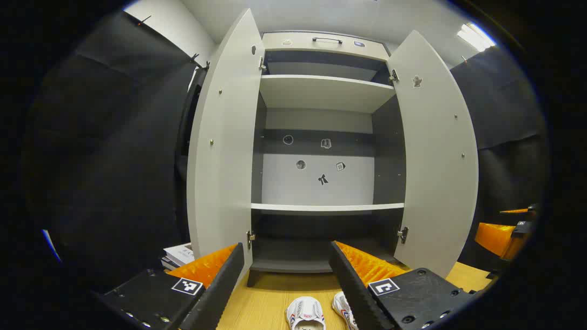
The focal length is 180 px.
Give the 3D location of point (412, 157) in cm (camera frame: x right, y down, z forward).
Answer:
(32.7, -2.6, 39.4)

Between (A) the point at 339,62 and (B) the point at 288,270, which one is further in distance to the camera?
(A) the point at 339,62

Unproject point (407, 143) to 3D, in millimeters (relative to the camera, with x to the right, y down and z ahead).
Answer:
(331, -73, 423)

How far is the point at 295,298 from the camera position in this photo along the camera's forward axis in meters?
0.354

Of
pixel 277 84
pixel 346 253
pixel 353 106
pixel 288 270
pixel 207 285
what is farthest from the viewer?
pixel 353 106

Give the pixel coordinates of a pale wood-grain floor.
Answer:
[266,309]

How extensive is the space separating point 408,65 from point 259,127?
1.806ft

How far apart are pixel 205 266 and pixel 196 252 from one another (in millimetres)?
132

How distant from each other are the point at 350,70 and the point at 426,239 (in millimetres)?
737

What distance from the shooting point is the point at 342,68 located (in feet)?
1.974

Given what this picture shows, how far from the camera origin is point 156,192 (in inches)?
26.47

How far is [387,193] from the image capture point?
542 mm

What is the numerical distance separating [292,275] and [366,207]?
1.242 feet

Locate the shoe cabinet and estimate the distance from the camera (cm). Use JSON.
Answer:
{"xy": [321, 157], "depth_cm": 69.7}

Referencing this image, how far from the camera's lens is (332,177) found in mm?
691

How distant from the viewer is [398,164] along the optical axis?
0.481 m

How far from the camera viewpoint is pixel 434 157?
30.1 cm

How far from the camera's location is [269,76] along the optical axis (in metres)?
0.486

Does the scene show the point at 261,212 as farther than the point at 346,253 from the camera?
Yes
